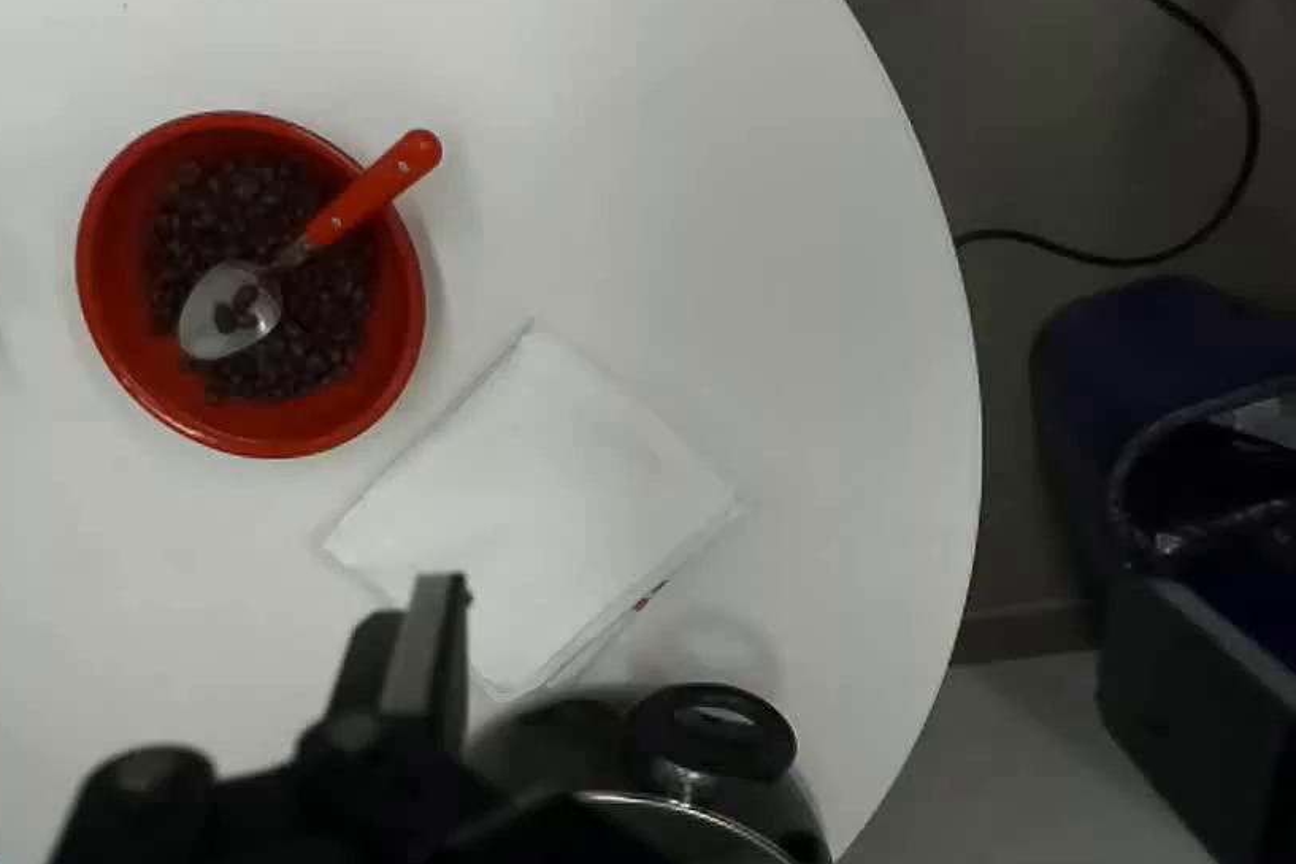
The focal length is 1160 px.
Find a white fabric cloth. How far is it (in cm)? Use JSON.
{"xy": [549, 495], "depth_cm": 60.6}
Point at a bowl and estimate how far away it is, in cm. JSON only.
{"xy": [295, 427], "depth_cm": 56.6}
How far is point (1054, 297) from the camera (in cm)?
130.9
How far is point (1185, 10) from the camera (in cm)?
116.8
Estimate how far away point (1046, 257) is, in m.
1.289
